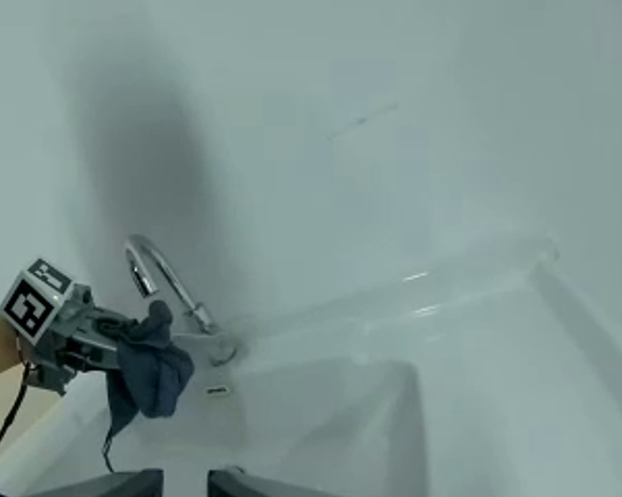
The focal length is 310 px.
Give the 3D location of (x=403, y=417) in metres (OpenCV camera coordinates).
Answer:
(0.123, 0.196, 0.361)

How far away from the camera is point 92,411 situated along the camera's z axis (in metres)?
0.497

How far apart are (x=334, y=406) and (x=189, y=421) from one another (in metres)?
0.275

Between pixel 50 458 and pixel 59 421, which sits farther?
pixel 59 421

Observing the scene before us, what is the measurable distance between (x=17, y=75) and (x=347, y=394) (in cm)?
85.6

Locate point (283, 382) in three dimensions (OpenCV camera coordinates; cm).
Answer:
(-3.3, 19.4, 43.7)

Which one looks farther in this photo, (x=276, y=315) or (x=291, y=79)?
(x=276, y=315)

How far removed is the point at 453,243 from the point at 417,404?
0.740 ft

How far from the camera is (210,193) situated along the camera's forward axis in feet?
1.576

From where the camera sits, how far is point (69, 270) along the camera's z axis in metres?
0.587

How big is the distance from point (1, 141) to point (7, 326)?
1.815ft

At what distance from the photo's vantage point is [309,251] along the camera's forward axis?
489 mm

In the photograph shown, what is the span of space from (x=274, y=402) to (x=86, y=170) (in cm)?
54.6

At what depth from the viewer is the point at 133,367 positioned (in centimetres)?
29.4

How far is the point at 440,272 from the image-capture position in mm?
463

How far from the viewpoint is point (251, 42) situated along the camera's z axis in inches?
15.67

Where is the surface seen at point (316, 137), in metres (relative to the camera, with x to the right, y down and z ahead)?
(0.011, -0.148, 0.434)

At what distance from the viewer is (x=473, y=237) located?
1.460 ft

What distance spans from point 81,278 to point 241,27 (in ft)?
1.979

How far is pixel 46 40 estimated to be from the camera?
410mm
